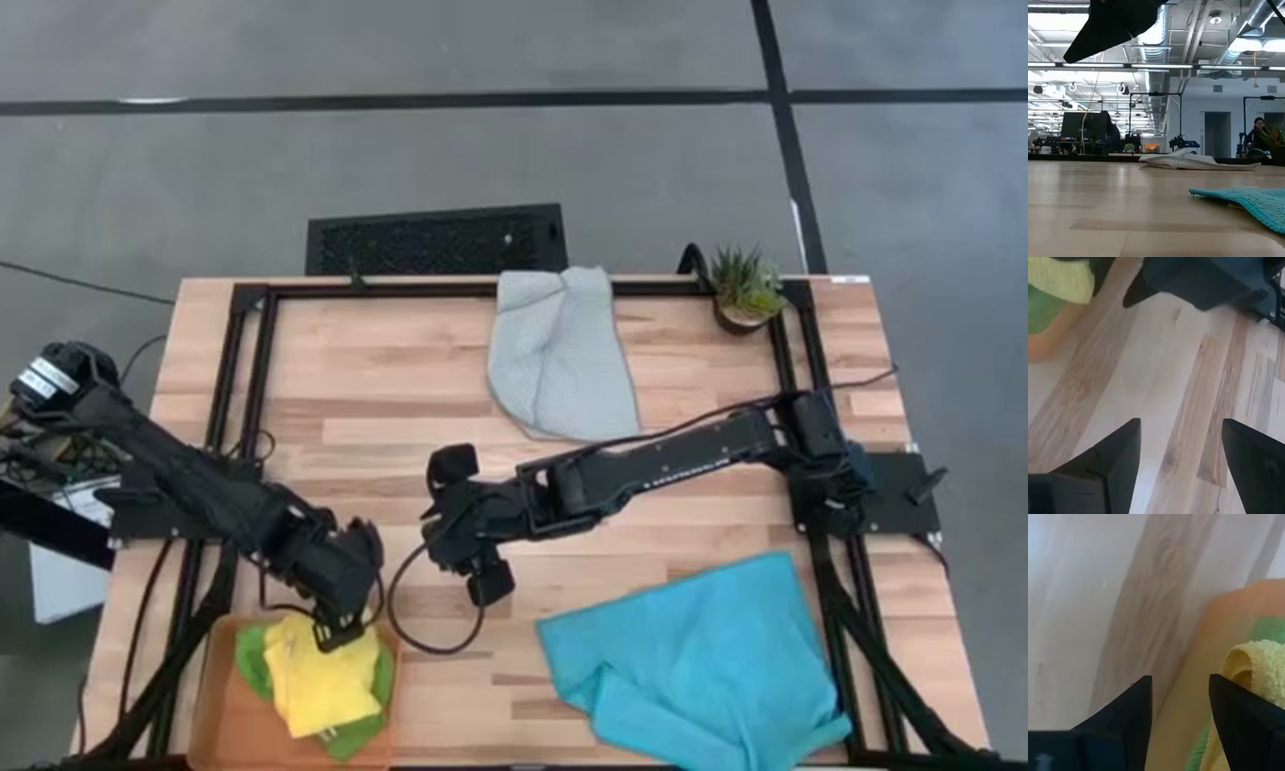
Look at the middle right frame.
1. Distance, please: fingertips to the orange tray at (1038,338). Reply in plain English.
Something like 14.8 centimeters.
